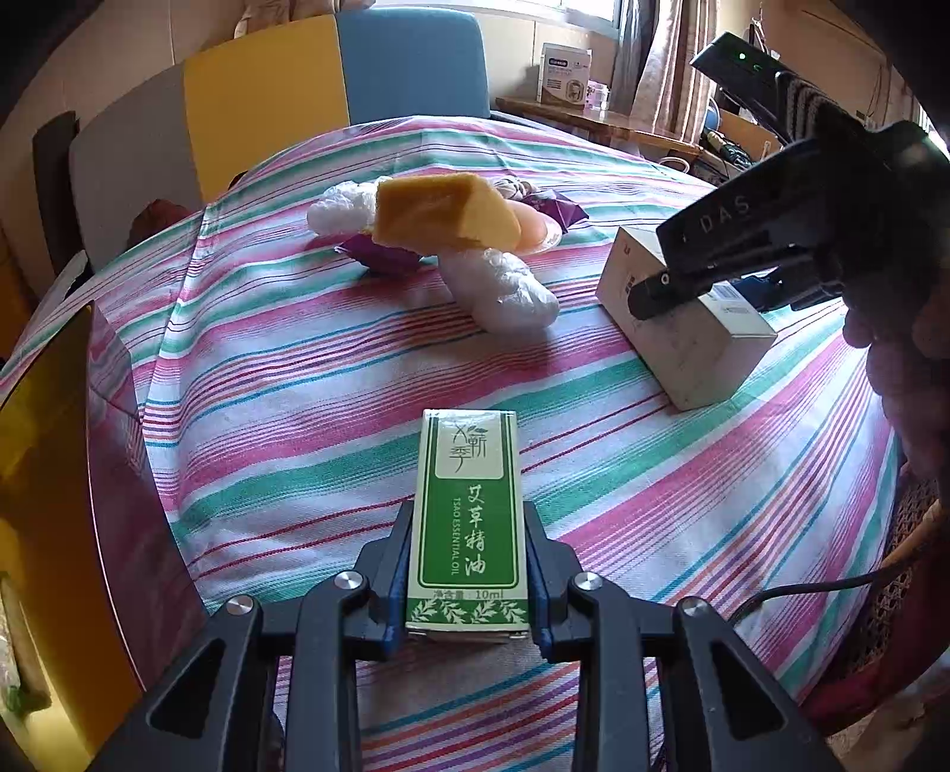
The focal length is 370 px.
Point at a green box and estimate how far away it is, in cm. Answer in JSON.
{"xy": [466, 559], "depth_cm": 8.8}
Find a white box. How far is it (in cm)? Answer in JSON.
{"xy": [700, 350], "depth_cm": 14.2}
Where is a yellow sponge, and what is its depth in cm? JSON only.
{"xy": [433, 212], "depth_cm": 15.0}
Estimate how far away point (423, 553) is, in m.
0.089
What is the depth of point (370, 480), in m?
0.138
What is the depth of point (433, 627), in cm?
7.8
